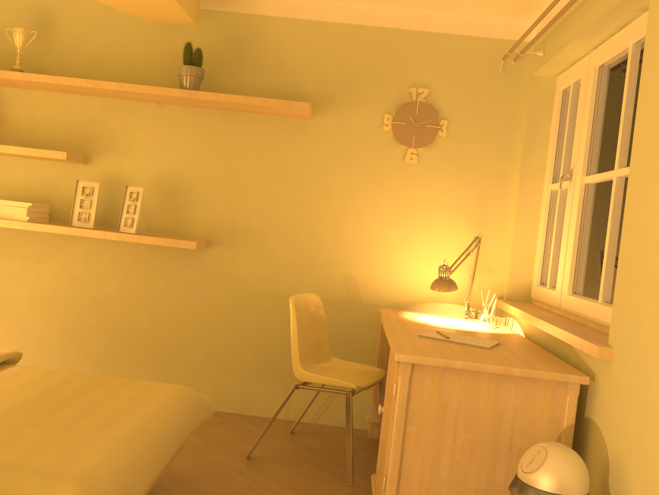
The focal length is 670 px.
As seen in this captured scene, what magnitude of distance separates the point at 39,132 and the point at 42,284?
888 mm

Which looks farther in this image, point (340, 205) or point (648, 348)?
point (340, 205)

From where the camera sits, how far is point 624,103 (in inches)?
108

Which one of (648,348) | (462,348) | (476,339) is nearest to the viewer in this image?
(648,348)

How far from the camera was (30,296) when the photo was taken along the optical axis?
3.92 metres

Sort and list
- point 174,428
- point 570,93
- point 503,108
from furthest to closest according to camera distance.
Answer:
point 503,108 > point 570,93 > point 174,428

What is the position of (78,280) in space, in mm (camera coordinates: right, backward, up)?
(-1468, -3909, -193)

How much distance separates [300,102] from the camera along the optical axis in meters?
3.55

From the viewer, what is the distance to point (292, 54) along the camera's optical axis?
384 centimetres

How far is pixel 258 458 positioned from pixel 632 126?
7.23ft

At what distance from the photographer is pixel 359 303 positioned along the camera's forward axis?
12.7 feet

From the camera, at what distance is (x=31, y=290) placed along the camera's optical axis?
3921 millimetres

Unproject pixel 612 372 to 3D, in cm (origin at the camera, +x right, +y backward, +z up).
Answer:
(93, -225, -41)

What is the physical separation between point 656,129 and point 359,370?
6.13 feet

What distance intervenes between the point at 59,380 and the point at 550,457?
180cm

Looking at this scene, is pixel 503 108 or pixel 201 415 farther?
pixel 503 108

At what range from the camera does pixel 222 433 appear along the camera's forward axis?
3.53 metres

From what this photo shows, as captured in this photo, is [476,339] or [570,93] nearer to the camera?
[476,339]

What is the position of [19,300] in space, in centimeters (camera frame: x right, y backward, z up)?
(-182, -392, -31)

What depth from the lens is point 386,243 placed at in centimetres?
385

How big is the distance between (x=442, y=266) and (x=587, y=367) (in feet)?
3.41

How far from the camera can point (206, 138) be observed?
387 centimetres

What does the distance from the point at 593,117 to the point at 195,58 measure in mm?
2068
